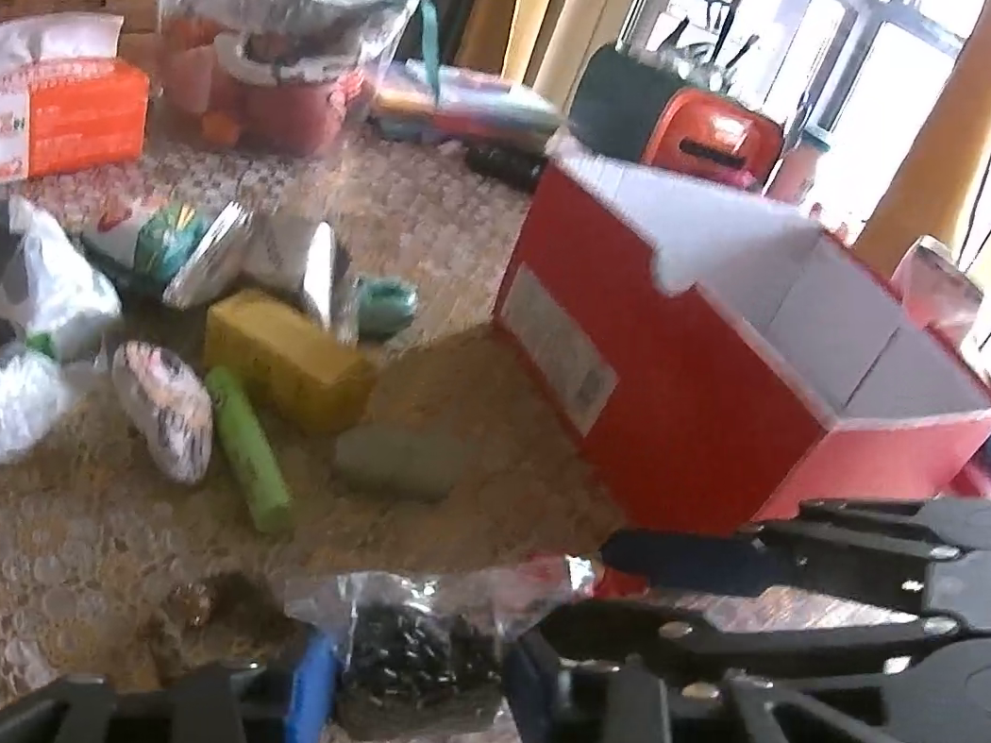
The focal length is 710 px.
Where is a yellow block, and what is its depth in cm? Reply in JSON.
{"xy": [286, 361], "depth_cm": 28.8}
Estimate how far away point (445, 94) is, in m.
0.603
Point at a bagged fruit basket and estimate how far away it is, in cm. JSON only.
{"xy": [286, 3], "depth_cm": 40.4}
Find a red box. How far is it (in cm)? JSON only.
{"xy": [731, 369], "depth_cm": 25.9}
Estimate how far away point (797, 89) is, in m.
2.138
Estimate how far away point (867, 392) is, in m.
0.451
